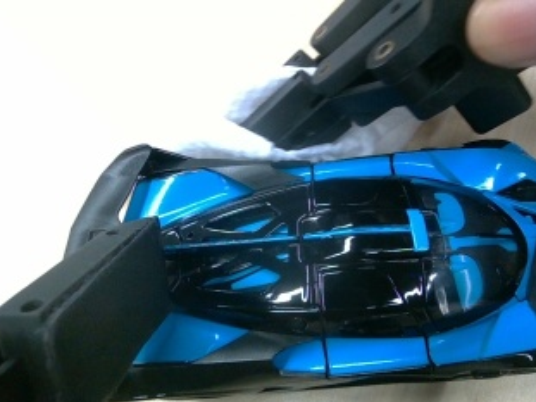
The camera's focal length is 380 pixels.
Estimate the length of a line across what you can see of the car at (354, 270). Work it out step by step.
True size ≈ 5.6 cm
Opposite edges: (351, 159), (359, 383)
Size in the image = sqrt((359 - 351)^2 + (383 - 159)^2) = 224 px
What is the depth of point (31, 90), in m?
0.174
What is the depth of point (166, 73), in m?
0.176
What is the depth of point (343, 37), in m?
0.114
